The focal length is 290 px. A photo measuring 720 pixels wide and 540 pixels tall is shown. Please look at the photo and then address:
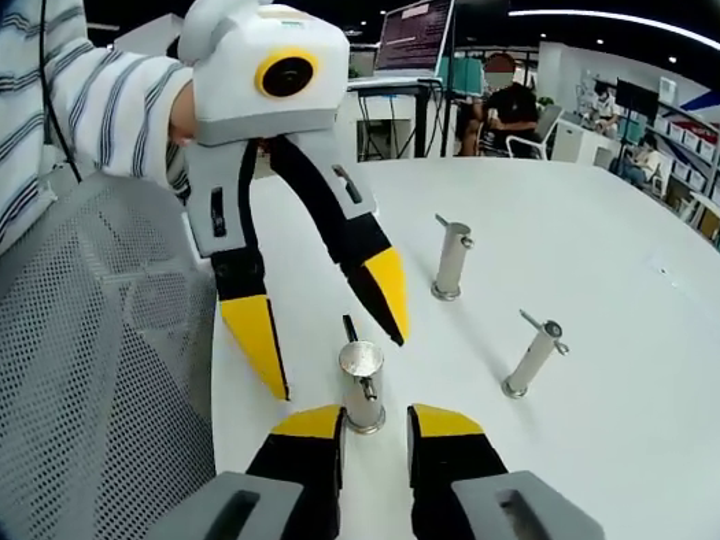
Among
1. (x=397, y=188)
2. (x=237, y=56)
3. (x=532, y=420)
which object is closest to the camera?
(x=237, y=56)

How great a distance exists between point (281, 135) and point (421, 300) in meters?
0.169

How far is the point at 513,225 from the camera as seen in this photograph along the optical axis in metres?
0.348

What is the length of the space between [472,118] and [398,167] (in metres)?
1.962

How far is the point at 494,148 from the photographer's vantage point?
192.5 centimetres

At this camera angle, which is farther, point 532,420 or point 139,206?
point 139,206

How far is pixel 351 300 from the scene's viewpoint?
242 mm

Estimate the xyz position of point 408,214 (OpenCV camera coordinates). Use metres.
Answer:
(0.062, -0.072, 0.367)

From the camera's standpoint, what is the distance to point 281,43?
0.085 meters

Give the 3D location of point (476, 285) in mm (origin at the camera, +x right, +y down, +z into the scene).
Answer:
(108, 14, 253)

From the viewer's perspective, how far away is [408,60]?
1.989 ft

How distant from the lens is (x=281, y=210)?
1.275 feet

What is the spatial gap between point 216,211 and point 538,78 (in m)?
6.548

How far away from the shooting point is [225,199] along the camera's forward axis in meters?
0.121

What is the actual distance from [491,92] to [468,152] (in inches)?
21.98

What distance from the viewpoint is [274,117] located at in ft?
0.396

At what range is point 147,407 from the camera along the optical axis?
0.147 m

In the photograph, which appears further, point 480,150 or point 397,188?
point 480,150

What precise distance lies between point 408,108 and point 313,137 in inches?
80.37

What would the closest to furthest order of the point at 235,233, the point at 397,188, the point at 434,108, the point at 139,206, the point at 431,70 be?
the point at 235,233 < the point at 139,206 < the point at 397,188 < the point at 431,70 < the point at 434,108

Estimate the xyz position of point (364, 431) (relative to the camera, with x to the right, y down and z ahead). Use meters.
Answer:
(0.002, 0.094, 0.150)

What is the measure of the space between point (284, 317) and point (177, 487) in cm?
16.3

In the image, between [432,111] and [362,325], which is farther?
[432,111]
